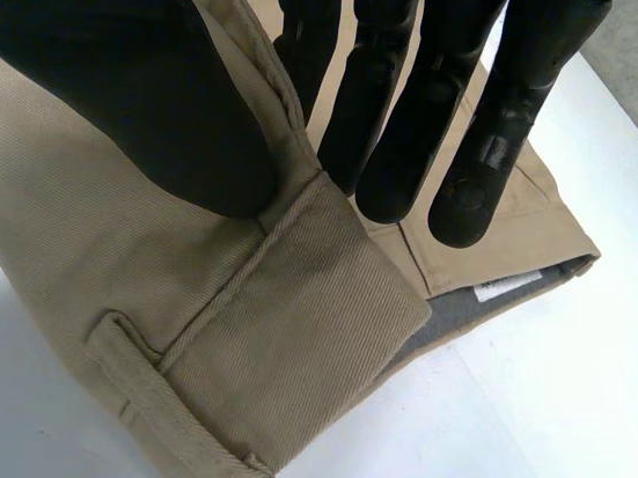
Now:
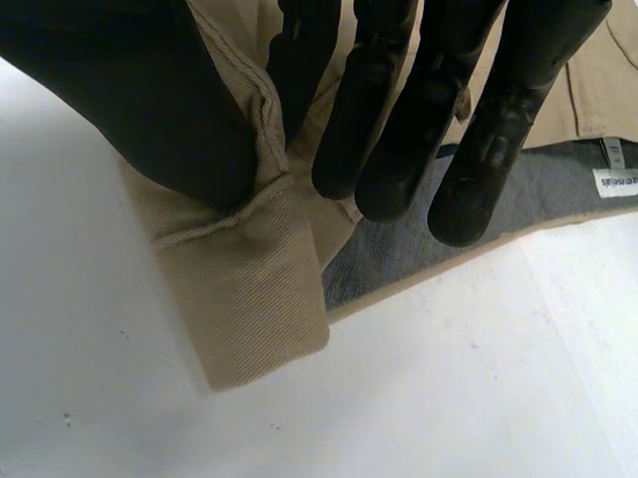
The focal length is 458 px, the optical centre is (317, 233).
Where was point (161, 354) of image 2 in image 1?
[83, 445]
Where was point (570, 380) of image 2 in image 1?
[476, 399]
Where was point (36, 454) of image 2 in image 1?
out of view
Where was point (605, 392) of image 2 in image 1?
[511, 404]
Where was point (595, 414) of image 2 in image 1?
[504, 426]
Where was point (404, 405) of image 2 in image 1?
[318, 451]
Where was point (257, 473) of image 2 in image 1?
out of view
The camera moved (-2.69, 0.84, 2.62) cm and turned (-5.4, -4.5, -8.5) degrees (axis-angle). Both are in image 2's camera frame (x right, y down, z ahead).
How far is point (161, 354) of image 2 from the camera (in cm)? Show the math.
Match in image 1: (83, 445)
Lens distortion: small
With the camera's turn undone = (83, 445) rotated by (5.4, 4.5, 8.5) degrees = (110, 357)
Disparity in x = 110 - 161 = -51 px
Pixels from centre = 110 - 317 = -207 px
Depth = (focal length * move right - pixels from centre * move ahead) / disparity = (458 * (-2.69) - (-207) * 2.62) / (-51) = (-1232.02 - (-542.34)) / (-51) = -689.68 / (-51) = 13.5 cm
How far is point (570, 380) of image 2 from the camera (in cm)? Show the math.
Match in image 1: (476, 399)
Lens distortion: small
With the camera's turn undone = (476, 399) rotated by (5.4, 4.5, 8.5) degrees = (488, 380)
Disparity in x = 488 - 570 = -82 px
Pixels from centre = 488 - 317 = 171 px
Depth = (focal length * move right - pixels from centre * move ahead) / disparity = (458 * (-2.69) - 171 * 2.62) / (-82) = (-1232.02 - 448.02) / (-82) = -1680.04 / (-82) = 20.5 cm
